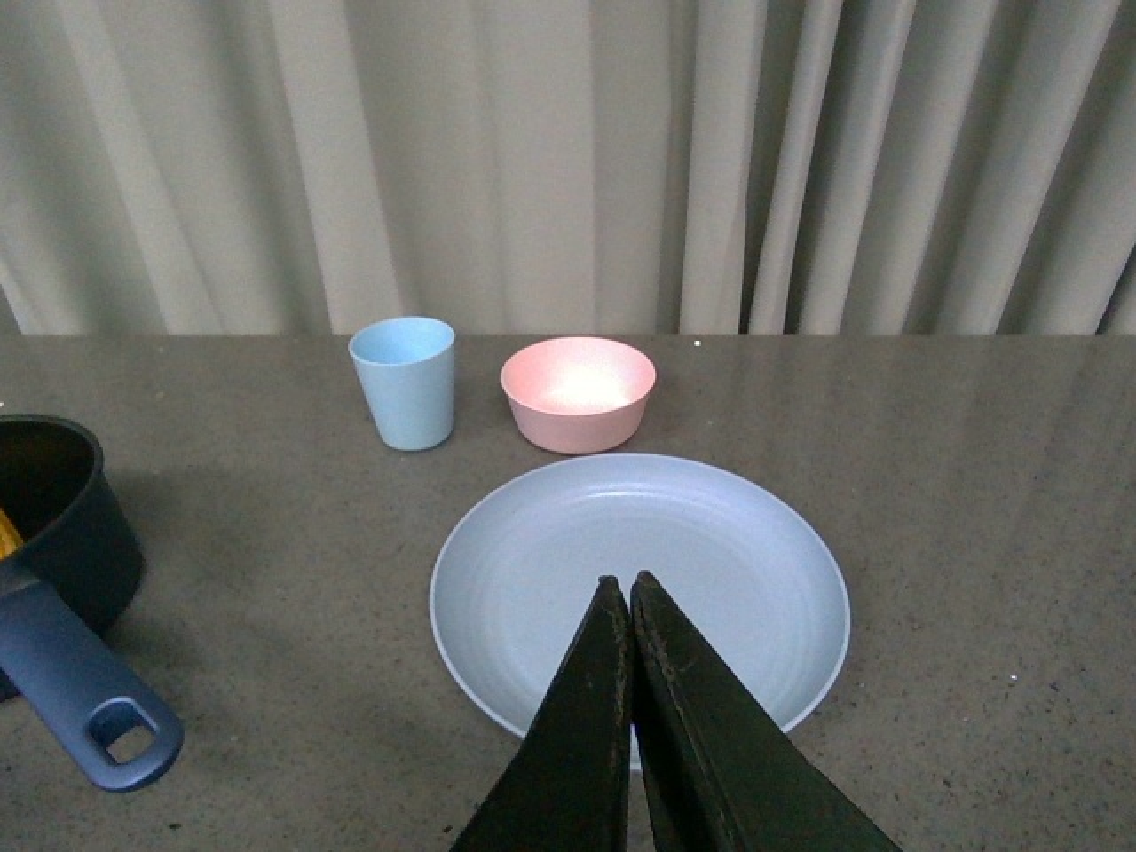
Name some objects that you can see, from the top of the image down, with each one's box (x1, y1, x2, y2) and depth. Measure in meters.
1. white curtain: [0, 0, 1136, 334]; 0.620 m
2. light blue cup: [350, 316, 456, 451]; 0.484 m
3. pink bowl: [501, 337, 657, 454]; 0.594 m
4. dark blue pan: [0, 415, 183, 792]; 0.371 m
5. white plate: [430, 454, 850, 737]; 0.413 m
6. yellow object: [0, 509, 23, 559]; 0.409 m

